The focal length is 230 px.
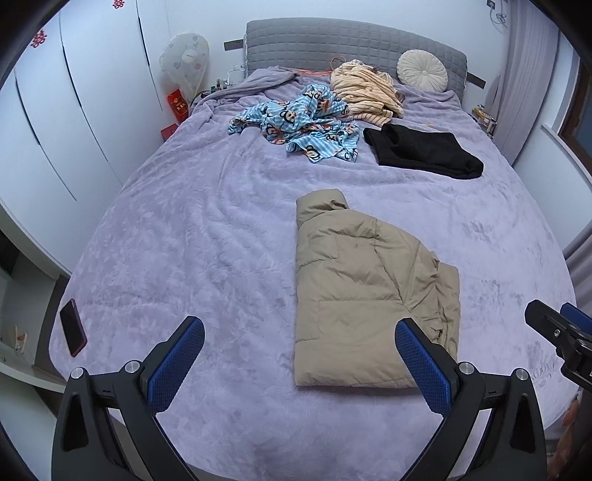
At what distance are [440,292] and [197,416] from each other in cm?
49.2

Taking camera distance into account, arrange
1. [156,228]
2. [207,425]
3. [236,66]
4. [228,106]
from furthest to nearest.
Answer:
[236,66] > [228,106] > [156,228] > [207,425]

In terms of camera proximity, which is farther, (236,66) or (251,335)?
(236,66)

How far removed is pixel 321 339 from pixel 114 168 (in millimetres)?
1830

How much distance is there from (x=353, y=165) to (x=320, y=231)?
1.215ft

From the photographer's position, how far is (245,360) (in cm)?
36.6

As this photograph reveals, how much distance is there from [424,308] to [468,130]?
1.233m

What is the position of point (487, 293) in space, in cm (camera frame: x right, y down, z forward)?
(48.0, 10.5, 42.5)

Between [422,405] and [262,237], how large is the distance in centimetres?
48.6

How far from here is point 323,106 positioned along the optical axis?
0.751 metres

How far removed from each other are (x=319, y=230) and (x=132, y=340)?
0.451 m

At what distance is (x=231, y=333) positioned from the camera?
39.6 centimetres

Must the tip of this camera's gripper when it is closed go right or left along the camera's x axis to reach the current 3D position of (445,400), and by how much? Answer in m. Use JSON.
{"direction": "right", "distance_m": 0.052}

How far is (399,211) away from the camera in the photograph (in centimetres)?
57.2

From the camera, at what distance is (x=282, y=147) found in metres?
0.722

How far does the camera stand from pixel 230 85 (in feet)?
4.360

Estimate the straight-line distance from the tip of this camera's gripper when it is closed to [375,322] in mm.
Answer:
223

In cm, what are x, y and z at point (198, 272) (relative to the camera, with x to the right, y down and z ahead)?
(-21.8, 4.3, 46.9)

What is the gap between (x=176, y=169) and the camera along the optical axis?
0.669m

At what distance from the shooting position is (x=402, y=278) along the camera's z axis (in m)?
0.342

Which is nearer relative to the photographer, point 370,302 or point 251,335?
point 370,302

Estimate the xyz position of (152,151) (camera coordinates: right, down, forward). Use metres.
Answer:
(-1.292, -0.901, 1.596)

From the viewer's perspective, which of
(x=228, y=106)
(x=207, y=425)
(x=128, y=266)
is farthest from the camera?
(x=228, y=106)

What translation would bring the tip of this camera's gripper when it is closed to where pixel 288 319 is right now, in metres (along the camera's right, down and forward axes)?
(-0.016, 0.089, 0.285)

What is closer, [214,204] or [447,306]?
[447,306]

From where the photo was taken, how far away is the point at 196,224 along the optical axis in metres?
0.539

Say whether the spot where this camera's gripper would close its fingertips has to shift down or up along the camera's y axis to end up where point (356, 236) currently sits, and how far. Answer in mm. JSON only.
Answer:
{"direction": "up", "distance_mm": 64}
